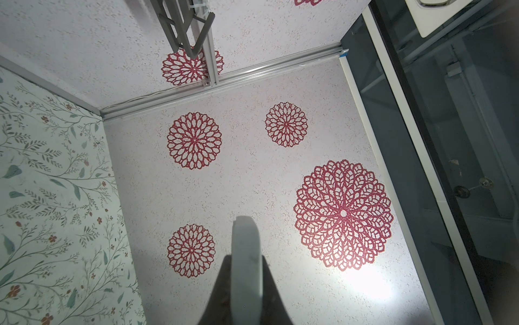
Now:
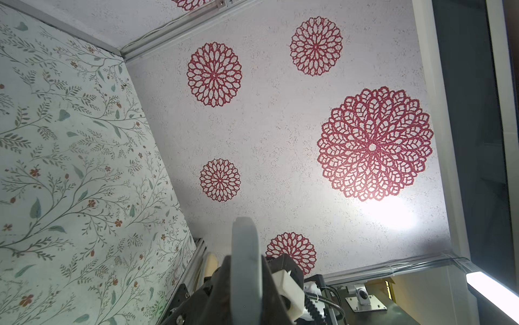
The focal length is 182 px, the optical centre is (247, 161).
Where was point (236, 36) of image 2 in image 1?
[218, 109]
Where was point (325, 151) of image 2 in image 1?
[302, 217]
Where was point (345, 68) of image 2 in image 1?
[311, 143]
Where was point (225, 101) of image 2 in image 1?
[203, 165]
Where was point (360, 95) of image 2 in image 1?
[326, 165]
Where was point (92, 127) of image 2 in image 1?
[46, 186]
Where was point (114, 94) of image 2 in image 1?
[84, 151]
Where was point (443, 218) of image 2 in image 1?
[418, 287]
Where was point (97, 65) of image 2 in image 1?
[72, 122]
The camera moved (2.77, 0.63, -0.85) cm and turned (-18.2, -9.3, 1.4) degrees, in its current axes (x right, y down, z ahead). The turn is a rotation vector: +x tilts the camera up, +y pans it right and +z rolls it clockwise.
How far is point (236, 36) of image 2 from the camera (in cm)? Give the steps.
In image 1: (218, 109)
Lens distortion: small, but non-square pixels can throw off triangulation
Depth by eye ≈ 63.1 cm
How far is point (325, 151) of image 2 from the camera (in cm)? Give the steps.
In image 1: (302, 217)
Lens distortion: small
Without the rotation = (302, 217) rotated by (18.2, 9.3, -1.4) degrees = (334, 157)
Disparity in x = 334 − 325 = 9 px, too small to triangulate
Depth by eye ≈ 67.8 cm
